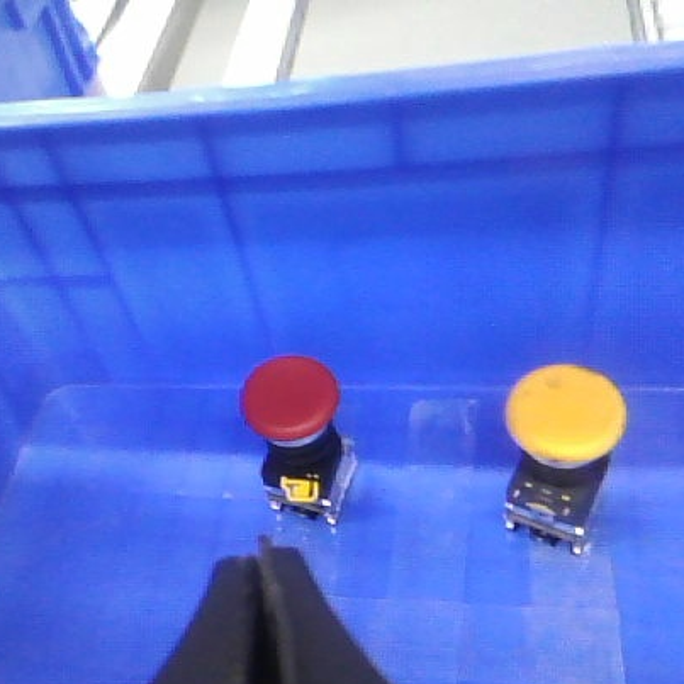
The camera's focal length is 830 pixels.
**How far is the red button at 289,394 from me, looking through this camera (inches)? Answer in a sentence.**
In camera coordinates, the red button at 289,394 has a depth of 12 in.

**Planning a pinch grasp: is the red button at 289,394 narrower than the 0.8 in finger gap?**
No.

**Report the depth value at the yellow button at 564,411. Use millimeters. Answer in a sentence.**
The yellow button at 564,411 appears at a camera distance of 272 mm.

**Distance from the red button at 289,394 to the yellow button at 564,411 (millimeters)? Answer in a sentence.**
In the real scene, the yellow button at 564,411 and the red button at 289,394 are separated by 94 mm, point to point.

